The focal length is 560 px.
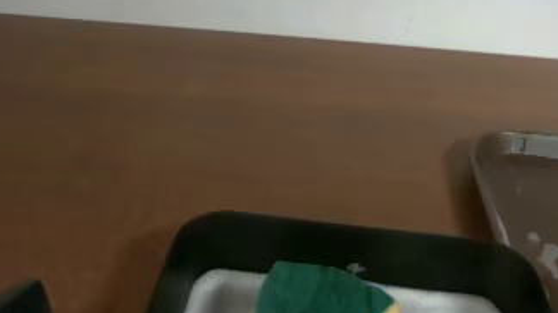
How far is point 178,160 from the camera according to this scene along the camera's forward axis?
0.417 m

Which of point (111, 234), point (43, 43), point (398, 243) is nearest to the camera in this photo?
point (398, 243)

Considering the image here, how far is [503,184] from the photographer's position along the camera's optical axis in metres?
0.413

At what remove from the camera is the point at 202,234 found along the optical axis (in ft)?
1.034

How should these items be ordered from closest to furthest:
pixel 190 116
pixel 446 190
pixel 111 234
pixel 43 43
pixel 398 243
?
pixel 398 243 < pixel 111 234 < pixel 446 190 < pixel 190 116 < pixel 43 43

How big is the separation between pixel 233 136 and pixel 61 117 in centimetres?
13.5

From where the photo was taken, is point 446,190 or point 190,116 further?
point 190,116

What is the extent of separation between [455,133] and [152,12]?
34.7 cm

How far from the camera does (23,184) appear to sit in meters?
0.385

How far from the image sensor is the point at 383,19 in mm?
603

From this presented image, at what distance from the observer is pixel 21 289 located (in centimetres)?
9.4

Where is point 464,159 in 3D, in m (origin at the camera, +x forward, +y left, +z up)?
(0.441, -0.150, -0.002)

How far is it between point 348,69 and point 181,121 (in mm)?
189

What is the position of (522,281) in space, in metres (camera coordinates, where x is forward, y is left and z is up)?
(0.295, -0.131, -0.067)

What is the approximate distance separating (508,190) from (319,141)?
0.491 ft

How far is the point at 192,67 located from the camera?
54.1 cm

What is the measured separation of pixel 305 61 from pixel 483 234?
273mm

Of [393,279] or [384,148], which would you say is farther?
[384,148]

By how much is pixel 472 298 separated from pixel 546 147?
0.196 metres

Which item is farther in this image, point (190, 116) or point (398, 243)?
point (190, 116)

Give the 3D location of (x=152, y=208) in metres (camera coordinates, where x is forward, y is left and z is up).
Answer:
(0.373, 0.080, -0.033)

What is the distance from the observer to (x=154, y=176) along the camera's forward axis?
0.401 meters

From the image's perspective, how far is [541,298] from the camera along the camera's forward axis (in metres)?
0.284
